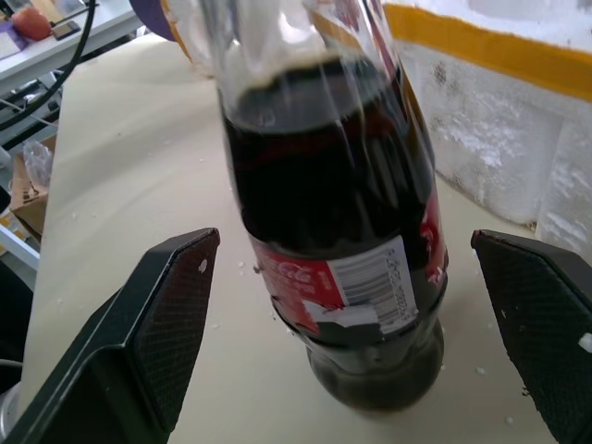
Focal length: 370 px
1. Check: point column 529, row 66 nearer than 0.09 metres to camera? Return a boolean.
false
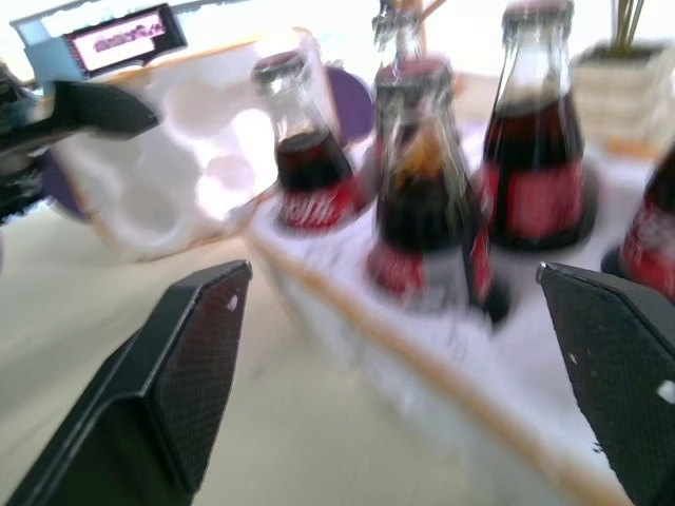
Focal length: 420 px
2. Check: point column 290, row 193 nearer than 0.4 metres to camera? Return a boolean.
true
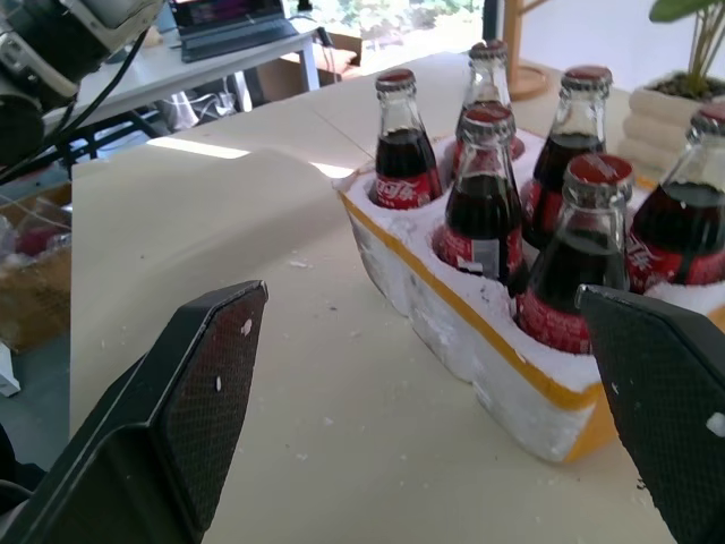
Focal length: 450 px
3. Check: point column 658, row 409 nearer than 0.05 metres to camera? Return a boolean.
false
